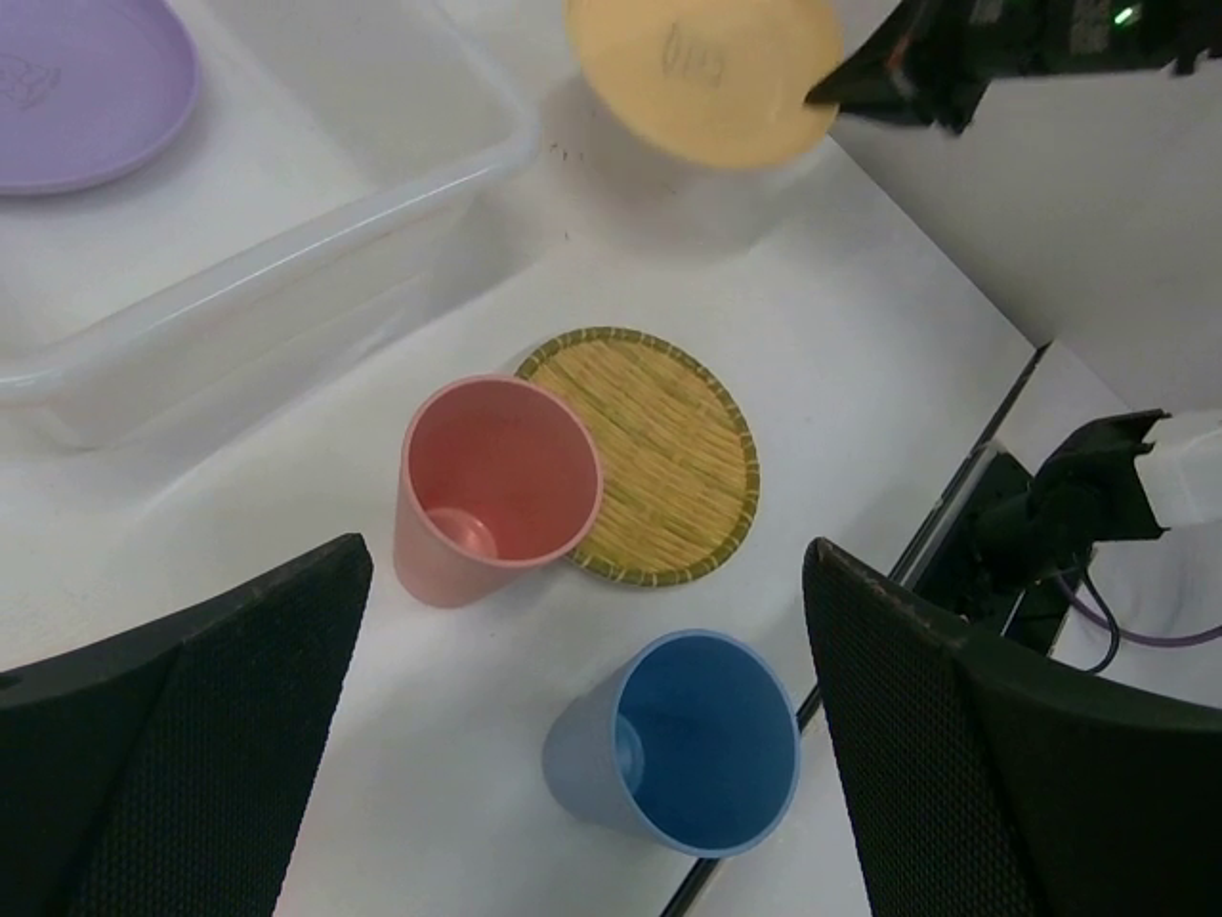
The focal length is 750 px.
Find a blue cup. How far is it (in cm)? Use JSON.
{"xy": [676, 755], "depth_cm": 38.3}
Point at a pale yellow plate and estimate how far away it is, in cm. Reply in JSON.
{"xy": [707, 77], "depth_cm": 49.0}
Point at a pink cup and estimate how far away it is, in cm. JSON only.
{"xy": [503, 472], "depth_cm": 38.2}
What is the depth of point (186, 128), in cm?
46.4
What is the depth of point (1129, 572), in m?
0.635
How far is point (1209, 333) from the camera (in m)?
0.658
